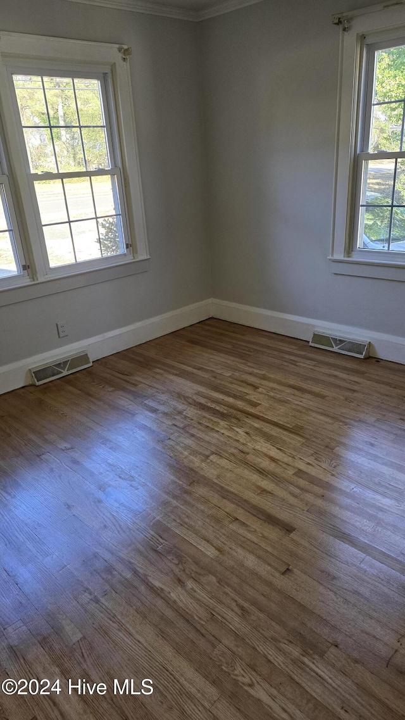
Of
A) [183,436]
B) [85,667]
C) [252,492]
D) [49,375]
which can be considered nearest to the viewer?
[85,667]

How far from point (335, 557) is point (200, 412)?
1.39 m

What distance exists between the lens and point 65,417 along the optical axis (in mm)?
3178

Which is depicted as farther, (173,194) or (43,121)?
(173,194)

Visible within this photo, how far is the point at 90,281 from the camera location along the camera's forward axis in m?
3.86

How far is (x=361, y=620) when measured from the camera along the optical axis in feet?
5.50

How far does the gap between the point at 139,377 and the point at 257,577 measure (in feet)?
6.86

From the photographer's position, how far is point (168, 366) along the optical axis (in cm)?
387

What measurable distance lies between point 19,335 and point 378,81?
122 inches

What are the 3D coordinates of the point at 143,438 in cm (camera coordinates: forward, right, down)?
(289, -36, 48)

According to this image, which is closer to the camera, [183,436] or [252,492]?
[252,492]

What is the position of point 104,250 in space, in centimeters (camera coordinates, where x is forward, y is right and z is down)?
(396, -81, -91)

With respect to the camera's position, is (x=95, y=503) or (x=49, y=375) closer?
(x=95, y=503)

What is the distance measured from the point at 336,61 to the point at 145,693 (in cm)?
379

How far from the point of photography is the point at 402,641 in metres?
1.60

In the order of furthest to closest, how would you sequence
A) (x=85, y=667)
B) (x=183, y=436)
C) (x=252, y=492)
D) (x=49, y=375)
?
(x=49, y=375) > (x=183, y=436) > (x=252, y=492) > (x=85, y=667)

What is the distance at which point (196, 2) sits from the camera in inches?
147

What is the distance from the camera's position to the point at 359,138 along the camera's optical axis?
135 inches

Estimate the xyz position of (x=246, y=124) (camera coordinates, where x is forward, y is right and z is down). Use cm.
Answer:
(405, 38, -201)

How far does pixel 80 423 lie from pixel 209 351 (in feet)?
4.70

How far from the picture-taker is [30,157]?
3.34 metres

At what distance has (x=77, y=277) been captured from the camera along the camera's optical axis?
3768mm

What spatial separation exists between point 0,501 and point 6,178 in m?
2.14
